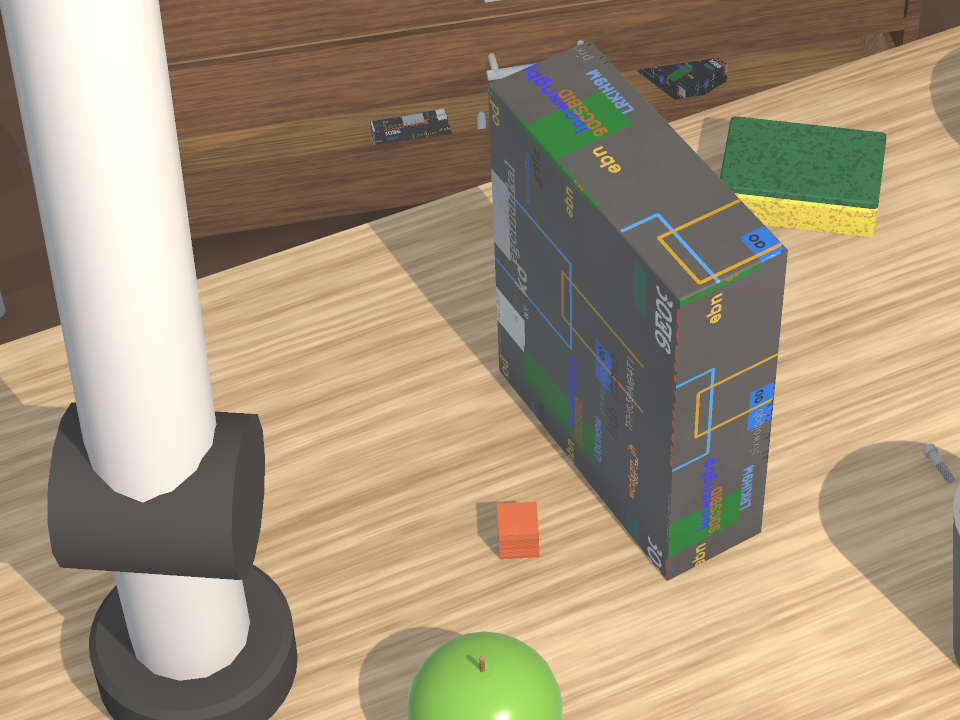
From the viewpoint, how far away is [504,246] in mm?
1266

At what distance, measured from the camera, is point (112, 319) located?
1.00 metres

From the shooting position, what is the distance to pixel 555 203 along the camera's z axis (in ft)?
3.86

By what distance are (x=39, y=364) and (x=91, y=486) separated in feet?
1.00

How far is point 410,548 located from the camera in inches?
50.38

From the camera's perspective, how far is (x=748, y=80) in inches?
111.84

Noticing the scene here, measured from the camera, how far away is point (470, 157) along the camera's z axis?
105.78 inches

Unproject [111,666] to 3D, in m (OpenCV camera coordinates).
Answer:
(-0.183, 0.153, 1.195)

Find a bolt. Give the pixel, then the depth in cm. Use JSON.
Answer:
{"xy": [938, 462], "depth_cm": 129.8}

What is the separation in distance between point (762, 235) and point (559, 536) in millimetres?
241

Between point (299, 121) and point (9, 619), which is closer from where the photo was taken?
point (9, 619)

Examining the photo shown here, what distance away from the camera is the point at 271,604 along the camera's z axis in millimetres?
1216

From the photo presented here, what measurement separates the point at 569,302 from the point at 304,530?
0.20 metres

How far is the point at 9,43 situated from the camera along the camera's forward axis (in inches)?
36.68

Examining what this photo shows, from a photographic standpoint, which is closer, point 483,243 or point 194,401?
point 194,401

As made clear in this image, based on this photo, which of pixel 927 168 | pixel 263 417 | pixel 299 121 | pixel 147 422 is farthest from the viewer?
pixel 299 121

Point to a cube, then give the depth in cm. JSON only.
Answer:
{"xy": [518, 530], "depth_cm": 125.9}

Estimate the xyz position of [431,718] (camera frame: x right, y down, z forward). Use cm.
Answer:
(-2.3, 17.1, 114.3)

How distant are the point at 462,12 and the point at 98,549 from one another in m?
1.58
